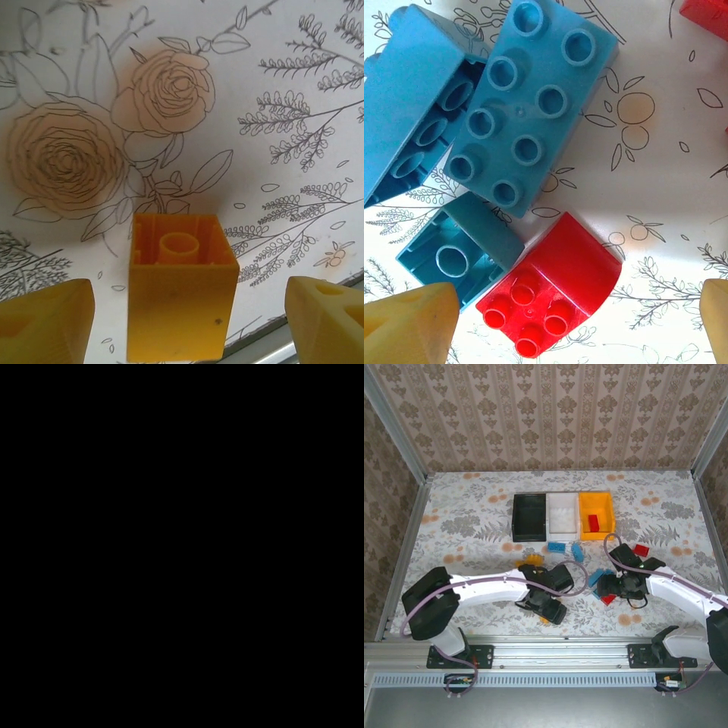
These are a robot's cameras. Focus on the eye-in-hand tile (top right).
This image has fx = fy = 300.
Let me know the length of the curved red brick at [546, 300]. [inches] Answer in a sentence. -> The longest visible dimension of the curved red brick at [546, 300] is 2 inches.
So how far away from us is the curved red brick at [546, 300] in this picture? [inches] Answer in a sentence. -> The camera is separated from the curved red brick at [546, 300] by 4 inches.
